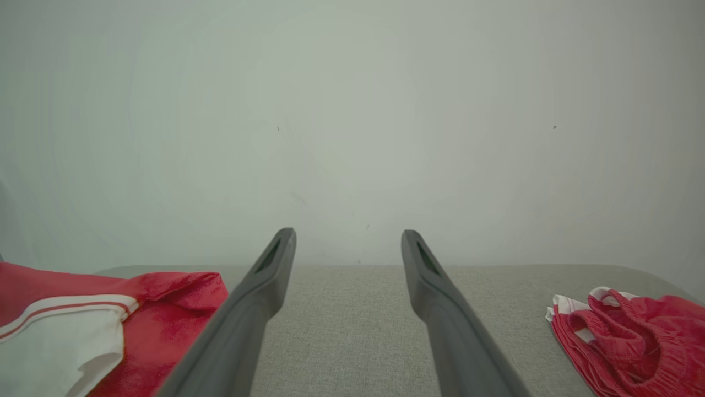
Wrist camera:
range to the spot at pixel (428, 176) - 57cm
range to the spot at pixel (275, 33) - 54cm
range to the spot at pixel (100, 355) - 19cm
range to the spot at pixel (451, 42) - 49cm
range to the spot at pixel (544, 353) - 24cm
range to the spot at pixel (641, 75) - 45cm
